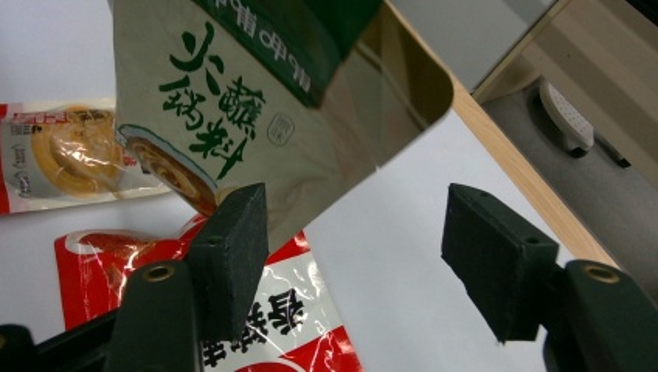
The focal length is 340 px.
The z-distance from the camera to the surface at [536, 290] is 7 centimetres.
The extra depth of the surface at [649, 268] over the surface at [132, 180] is 111 centimetres.
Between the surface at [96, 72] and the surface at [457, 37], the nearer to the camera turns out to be the surface at [96, 72].
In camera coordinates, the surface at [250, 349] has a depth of 21 centimetres.
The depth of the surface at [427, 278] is 29 centimetres.
